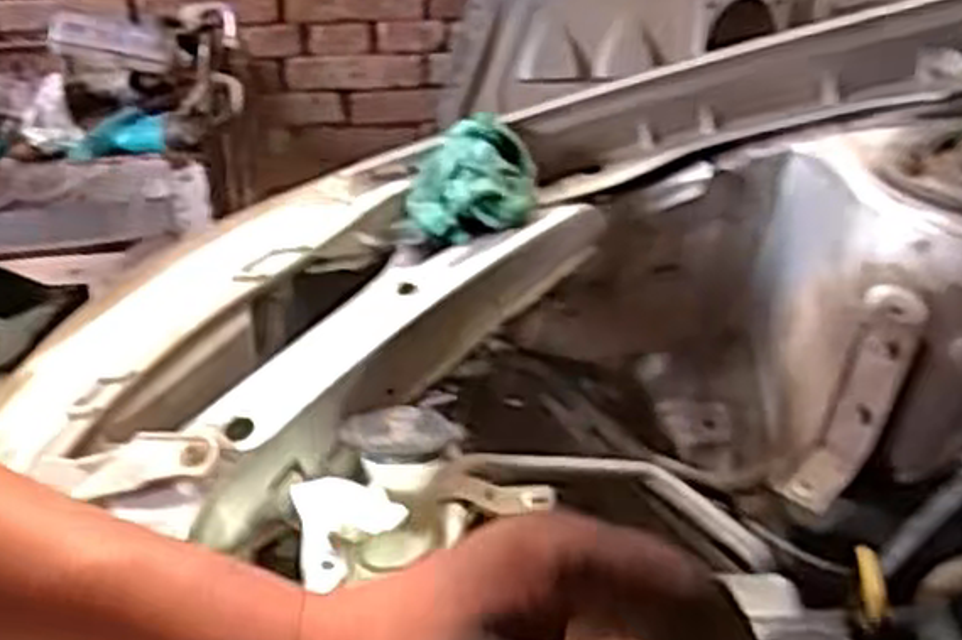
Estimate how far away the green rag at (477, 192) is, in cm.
75.8
